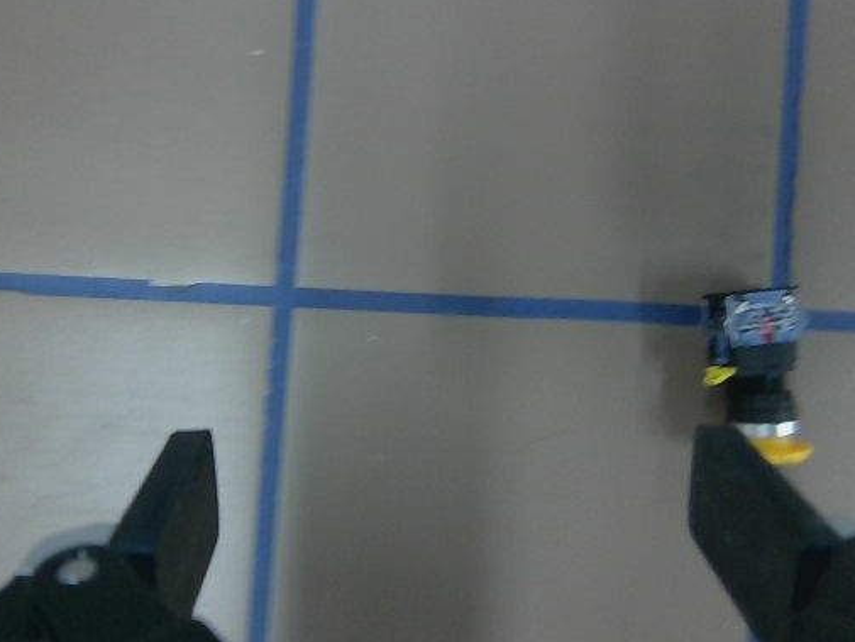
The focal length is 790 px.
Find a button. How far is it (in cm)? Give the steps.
Position in the image: (754, 365)
Opposite edges: (704, 380), (787, 376)
Size in the image = sqrt((787 - 704)^2 + (380 - 376)^2) = 83 px
True size ≈ 3.7 cm
Distance = focal length * true size / size in the image = 790 * 3.7 / 83 = 35.2 cm
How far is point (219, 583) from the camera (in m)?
0.374
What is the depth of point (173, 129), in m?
0.375
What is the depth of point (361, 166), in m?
0.378
